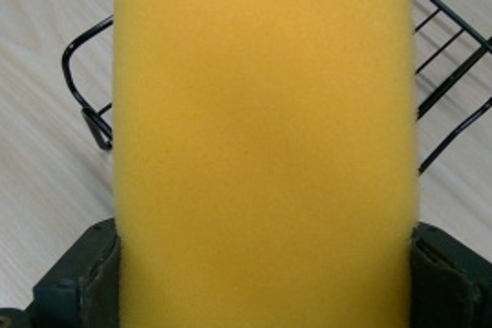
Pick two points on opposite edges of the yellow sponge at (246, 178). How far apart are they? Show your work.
True size: about 6.7 cm
Endpoints: (116, 178), (416, 178)
Size in the image = 416 - 116 = 300 px
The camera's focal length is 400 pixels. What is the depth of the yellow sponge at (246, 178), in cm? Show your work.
Distance = focal length * true size / size in the image = 400 * 6.7 / 300 = 8.9 cm
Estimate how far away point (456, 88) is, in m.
0.255
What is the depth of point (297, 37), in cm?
8.7
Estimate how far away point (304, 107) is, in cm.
8.8
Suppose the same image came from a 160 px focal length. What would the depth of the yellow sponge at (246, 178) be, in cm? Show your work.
Distance = focal length * true size / size in the image = 160 * 6.7 / 300 = 3.6 cm
